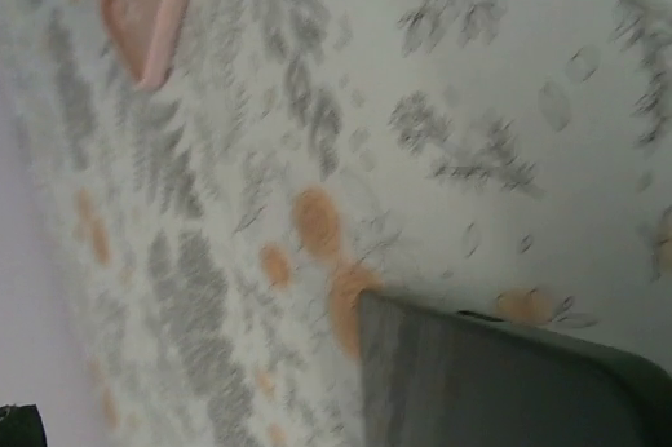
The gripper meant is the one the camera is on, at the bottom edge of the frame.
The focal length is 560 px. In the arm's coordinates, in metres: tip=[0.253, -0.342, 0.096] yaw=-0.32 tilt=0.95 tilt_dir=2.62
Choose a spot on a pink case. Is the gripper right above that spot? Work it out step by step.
Pink case: at (138, 26)
Going straight down, the gripper lands at: (461, 363)
Offset right in the picture ≈ -0.253 m
Offset up in the picture ≈ 0.088 m
Picture right, in the arm's axes = (cos(yaw), sin(yaw)) = (cos(-0.32), sin(-0.32)) = (0.949, -0.315)
Picture up, in the arm's axes = (-sin(yaw), cos(yaw)) = (0.315, 0.949)
Move = offset right × picture right + offset up × picture up = -0.253 × (0.949, -0.315) + 0.088 × (0.315, 0.949) = (-0.212, 0.163) m
Target = tip + move = (0.253, -0.342) + (-0.212, 0.163) = (0.041, -0.179) m
Length of the move = √((-0.212)² + 0.163²) = 0.267 m
Lined up (within 0.02 m)? 0.267 ≥ 0.02, so no
